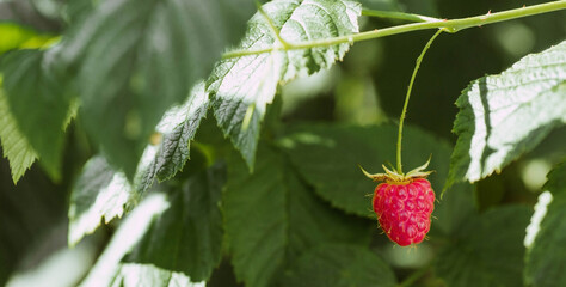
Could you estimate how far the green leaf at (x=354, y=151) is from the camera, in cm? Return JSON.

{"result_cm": 35.2}

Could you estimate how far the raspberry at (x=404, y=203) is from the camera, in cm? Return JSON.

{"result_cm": 27.0}

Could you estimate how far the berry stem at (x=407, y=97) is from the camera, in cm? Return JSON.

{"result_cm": 25.5}

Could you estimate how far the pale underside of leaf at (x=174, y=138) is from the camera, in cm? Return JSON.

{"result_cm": 25.7}

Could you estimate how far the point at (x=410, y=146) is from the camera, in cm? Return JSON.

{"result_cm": 35.7}

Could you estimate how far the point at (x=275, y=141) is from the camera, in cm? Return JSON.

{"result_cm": 34.9}

